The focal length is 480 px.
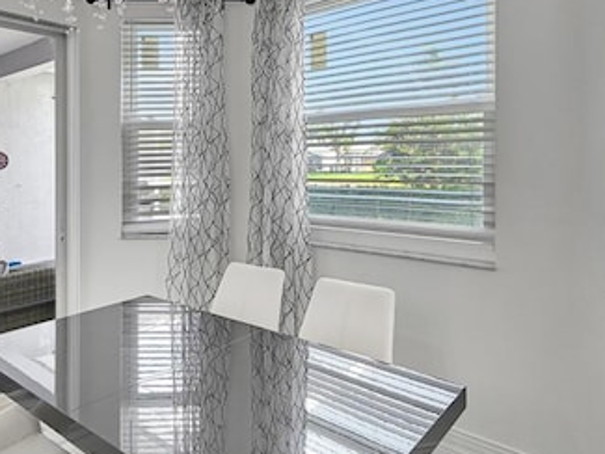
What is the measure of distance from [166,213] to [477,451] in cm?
220

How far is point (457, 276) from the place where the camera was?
2.43 m

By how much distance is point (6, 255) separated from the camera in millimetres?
2992

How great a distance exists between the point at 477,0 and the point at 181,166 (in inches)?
76.2

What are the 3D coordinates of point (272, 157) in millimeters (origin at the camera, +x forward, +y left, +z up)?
(2858, 196, 435)

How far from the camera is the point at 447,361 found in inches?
98.5

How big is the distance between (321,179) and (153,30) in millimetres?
1572

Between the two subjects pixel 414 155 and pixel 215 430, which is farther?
pixel 414 155

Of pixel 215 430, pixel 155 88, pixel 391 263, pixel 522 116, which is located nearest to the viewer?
pixel 215 430

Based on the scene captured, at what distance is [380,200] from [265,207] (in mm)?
701

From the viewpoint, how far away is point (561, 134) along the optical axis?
2079 millimetres

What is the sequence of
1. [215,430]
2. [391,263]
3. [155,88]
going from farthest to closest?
1. [155,88]
2. [391,263]
3. [215,430]

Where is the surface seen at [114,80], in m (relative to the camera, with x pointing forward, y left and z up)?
(3.05, 1.30, 1.01)

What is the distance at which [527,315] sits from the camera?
227 cm

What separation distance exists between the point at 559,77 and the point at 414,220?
3.05 ft

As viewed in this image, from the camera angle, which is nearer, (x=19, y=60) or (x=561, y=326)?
(x=561, y=326)

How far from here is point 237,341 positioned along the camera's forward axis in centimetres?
189

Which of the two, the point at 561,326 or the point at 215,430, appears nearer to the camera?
the point at 215,430

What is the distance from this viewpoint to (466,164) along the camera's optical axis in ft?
7.84

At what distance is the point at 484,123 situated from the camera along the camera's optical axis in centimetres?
231

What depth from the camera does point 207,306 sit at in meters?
3.15

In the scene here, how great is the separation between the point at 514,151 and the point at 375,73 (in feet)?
2.73

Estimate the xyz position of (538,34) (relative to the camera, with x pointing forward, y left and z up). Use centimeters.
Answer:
(208, -99, 83)
